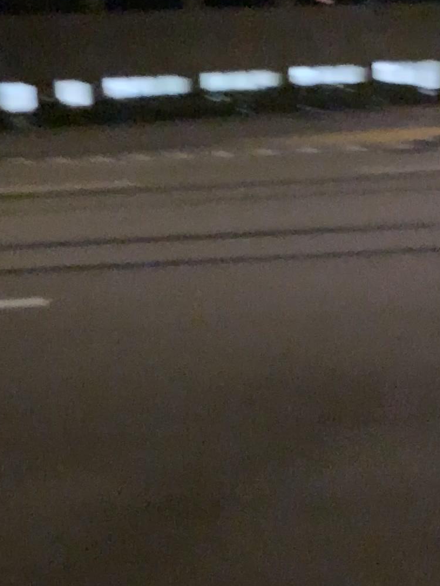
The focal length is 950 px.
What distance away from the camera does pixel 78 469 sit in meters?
3.94

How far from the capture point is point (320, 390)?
456cm

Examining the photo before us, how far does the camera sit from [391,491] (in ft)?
11.8

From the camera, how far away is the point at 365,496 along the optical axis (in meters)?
3.59

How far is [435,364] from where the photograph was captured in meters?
4.75

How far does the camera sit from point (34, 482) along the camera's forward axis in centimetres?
384

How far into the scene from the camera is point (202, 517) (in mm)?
3502

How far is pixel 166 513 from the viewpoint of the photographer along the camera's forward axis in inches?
140
